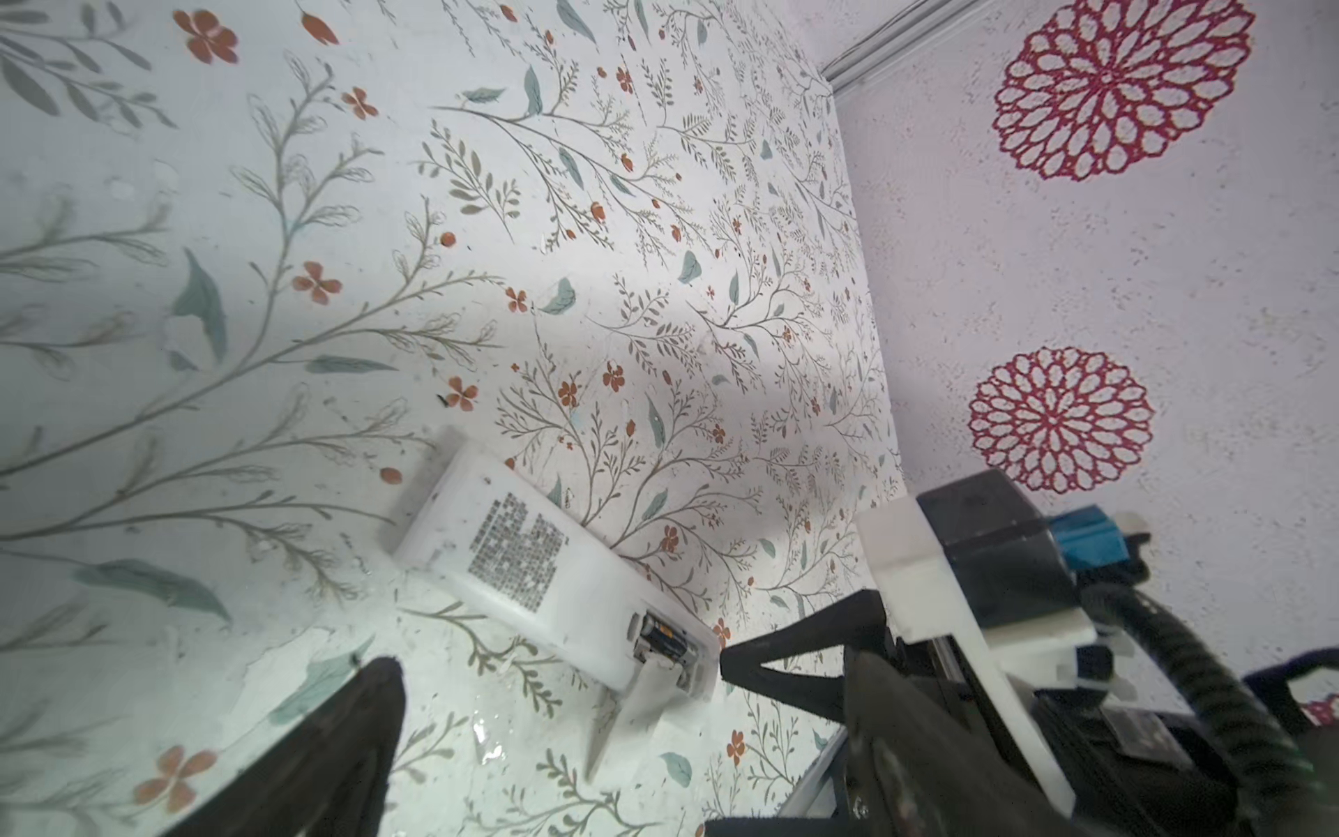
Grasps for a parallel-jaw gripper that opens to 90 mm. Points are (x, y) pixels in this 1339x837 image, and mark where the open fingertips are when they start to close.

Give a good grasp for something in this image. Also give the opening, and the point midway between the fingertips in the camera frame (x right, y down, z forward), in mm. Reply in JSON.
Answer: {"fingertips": [[552, 694], [614, 539]], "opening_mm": 70, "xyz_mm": [-20, 86, 220]}

